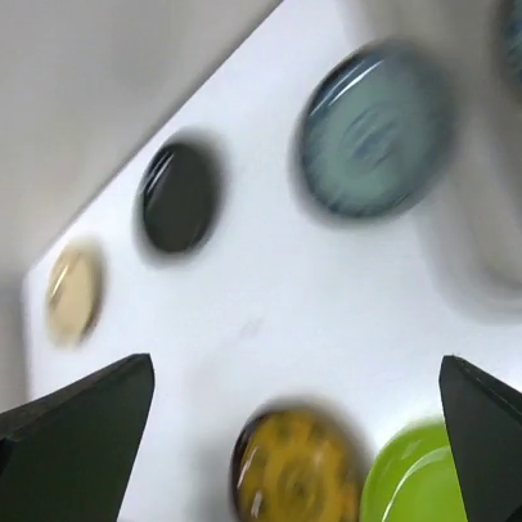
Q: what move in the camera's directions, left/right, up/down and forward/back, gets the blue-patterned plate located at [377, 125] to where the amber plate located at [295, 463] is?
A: Left by 3 in, down by 12 in, forward by 1 in
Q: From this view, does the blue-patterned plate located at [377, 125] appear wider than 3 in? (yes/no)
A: Yes
